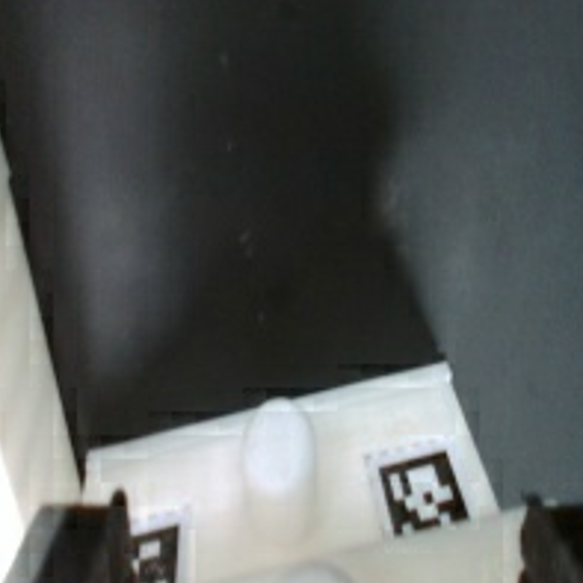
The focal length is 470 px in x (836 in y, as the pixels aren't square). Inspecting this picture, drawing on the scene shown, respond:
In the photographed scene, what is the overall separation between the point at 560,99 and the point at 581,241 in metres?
0.030

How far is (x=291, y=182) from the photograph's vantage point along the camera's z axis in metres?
0.124

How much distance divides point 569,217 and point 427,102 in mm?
53

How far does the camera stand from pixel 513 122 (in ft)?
0.420

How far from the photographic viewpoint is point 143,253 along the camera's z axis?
12.5 cm

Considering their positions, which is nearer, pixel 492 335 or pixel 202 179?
pixel 202 179

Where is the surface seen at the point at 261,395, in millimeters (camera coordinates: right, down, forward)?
(-9, 18, 144)

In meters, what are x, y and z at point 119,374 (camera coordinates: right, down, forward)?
(-0.049, 0.013, 0.135)

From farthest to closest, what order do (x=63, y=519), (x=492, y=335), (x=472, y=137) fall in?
(x=492, y=335) > (x=472, y=137) > (x=63, y=519)

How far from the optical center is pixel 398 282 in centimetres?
13.8

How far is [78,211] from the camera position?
0.391ft

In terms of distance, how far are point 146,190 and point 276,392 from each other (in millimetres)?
52

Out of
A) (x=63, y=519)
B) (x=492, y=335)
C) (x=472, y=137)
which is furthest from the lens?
(x=492, y=335)

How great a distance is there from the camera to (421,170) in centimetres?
12.8

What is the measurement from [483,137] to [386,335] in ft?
0.139

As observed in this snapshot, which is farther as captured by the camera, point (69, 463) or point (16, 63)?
point (69, 463)

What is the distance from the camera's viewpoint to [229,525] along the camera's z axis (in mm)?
126

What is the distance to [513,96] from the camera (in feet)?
0.412

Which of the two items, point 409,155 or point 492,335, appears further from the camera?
point 492,335

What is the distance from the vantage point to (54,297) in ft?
0.411

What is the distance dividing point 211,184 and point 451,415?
79 millimetres

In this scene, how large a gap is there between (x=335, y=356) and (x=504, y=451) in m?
0.068

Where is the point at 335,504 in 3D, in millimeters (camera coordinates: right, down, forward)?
(12, 33, 127)
